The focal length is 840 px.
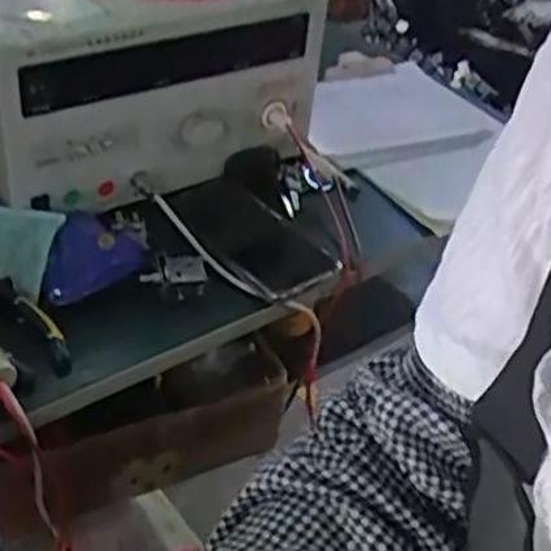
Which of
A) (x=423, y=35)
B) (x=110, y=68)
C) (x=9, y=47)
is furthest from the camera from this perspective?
(x=423, y=35)

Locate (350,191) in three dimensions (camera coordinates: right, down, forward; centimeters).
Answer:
(7.4, -8.3, 83.4)

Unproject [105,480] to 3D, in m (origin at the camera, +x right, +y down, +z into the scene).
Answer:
(-0.145, 0.175, 0.704)

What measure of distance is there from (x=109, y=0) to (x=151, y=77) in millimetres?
78

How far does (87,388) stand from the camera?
1.990 feet

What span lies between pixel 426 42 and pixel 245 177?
5.938 ft

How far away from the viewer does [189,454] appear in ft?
2.431

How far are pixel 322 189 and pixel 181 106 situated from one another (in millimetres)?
177

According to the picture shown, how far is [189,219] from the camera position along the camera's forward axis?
0.827 meters

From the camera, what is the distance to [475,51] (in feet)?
7.546

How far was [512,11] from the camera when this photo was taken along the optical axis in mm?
2443

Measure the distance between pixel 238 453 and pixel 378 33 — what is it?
1.853 metres

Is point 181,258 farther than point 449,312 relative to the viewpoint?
Yes

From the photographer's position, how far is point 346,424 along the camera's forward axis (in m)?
0.381

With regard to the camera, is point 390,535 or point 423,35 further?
point 423,35

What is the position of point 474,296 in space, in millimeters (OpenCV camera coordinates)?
(74, 8, 315)

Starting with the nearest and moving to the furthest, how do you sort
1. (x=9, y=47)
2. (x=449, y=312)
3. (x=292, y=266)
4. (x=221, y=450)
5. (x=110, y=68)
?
(x=449, y=312) → (x=9, y=47) → (x=110, y=68) → (x=221, y=450) → (x=292, y=266)

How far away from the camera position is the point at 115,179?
0.741 m

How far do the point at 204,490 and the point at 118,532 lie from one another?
1.283 ft

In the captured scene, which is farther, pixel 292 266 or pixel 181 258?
pixel 292 266

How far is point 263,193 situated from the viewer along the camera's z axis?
0.846 metres

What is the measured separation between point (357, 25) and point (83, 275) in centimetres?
204.7

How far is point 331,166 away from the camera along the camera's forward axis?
2.810 ft
